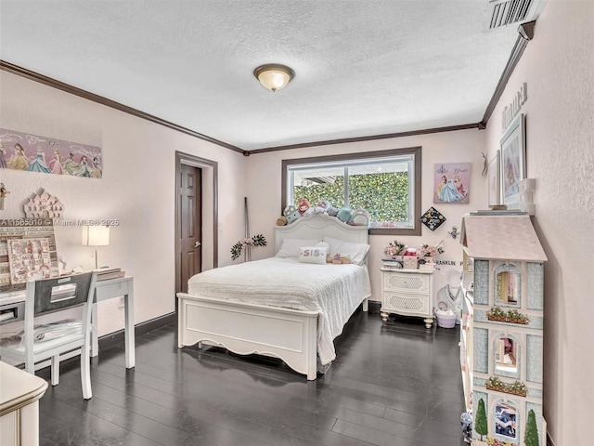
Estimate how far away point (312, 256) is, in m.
4.244
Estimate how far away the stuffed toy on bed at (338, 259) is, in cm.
425.8
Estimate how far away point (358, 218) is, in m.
4.570
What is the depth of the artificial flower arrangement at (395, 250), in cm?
428.5
